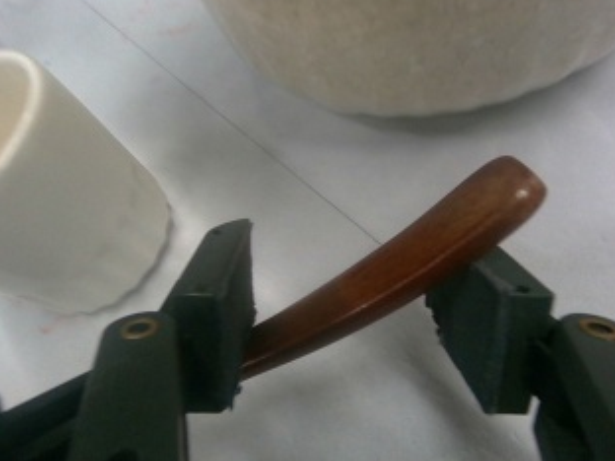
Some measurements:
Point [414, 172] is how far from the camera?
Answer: About 14.6 cm.
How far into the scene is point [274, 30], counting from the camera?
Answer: About 11.8 cm.
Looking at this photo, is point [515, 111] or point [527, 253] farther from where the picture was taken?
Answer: Point [515, 111].
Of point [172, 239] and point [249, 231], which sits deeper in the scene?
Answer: Point [172, 239].
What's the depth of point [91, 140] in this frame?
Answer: About 12.2 cm.
